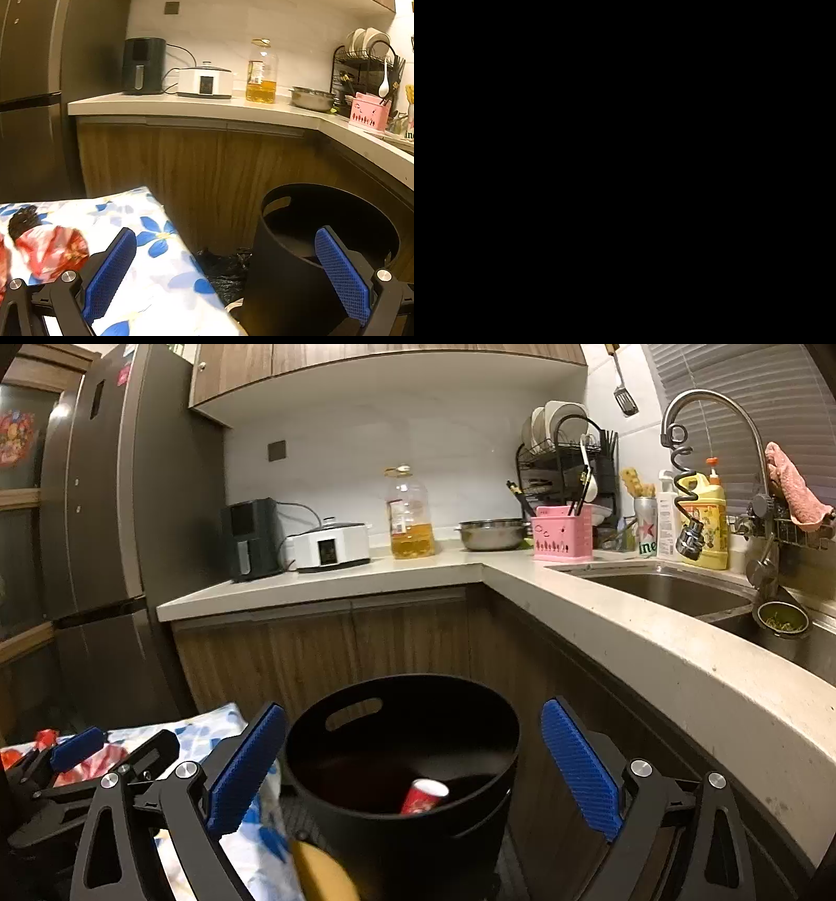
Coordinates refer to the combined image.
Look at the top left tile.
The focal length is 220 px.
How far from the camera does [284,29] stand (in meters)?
1.059

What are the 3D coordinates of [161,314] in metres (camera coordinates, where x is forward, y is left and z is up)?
(0.199, 0.054, -0.163)

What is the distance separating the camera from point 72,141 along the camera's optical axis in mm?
783

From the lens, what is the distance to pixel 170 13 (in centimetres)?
105.5

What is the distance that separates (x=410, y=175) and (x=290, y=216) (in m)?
0.261

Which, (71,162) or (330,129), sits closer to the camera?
(330,129)

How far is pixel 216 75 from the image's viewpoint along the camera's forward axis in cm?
90.7

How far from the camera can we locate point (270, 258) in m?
0.236

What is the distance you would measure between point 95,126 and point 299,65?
3.806 feet

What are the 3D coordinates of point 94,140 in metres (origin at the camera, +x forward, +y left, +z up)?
(0.789, 0.454, 0.109)

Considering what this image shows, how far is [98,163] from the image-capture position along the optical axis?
32.56 inches

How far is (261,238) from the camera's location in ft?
0.848

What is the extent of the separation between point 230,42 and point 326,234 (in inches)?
50.12

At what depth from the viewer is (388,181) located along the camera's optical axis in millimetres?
370

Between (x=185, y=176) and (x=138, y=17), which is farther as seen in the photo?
(x=138, y=17)

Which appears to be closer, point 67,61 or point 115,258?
point 115,258

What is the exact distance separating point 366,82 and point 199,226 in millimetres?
1048
